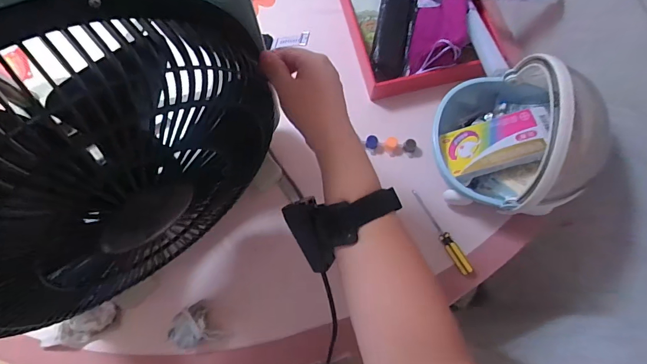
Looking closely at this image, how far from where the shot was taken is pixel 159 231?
14.23 inches

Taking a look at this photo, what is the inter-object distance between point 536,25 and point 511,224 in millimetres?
320

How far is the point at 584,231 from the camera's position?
745mm

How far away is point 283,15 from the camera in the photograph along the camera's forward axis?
65.7cm

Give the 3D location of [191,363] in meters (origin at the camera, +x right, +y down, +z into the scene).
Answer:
(-0.178, 0.245, 0.510)

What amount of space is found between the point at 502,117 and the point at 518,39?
0.628ft

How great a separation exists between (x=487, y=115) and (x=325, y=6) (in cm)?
33.5

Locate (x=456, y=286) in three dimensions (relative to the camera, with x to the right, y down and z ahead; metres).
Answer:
(0.184, 0.144, 0.520)

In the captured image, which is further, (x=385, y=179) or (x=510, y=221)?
(x=385, y=179)

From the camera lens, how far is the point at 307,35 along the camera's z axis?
23.76 inches

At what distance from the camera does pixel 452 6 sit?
0.601 metres

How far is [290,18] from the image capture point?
65.5 centimetres

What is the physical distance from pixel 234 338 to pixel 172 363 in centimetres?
8.5

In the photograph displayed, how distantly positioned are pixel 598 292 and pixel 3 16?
3.118 feet

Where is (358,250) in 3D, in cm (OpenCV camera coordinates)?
(2.9, 5.7, 31.2)

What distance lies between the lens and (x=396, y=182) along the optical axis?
0.582 meters

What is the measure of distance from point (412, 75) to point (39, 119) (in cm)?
47.6

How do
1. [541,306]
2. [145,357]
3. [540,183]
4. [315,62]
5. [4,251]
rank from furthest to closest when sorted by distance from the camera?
[541,306], [145,357], [540,183], [315,62], [4,251]

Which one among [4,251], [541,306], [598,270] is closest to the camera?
[4,251]

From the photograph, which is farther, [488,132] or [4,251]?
[488,132]

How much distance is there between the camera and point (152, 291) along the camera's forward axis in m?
0.540

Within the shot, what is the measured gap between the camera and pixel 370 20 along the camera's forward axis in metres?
0.618

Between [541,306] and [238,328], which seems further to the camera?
[541,306]
